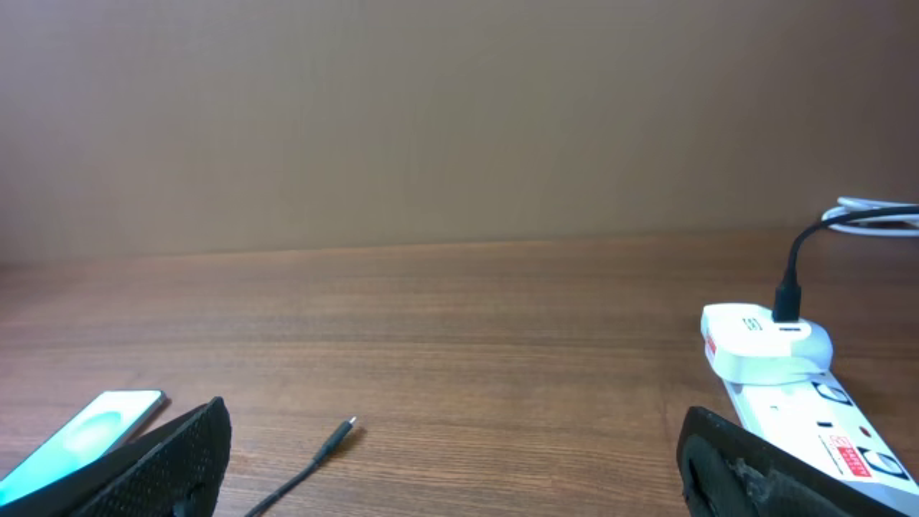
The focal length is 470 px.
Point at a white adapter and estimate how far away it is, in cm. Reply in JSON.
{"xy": [761, 351], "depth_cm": 29.5}
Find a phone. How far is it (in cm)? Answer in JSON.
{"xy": [119, 411], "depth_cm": 39.4}
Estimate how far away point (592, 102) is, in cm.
54.0
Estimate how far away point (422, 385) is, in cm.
38.5
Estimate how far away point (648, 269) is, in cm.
51.3
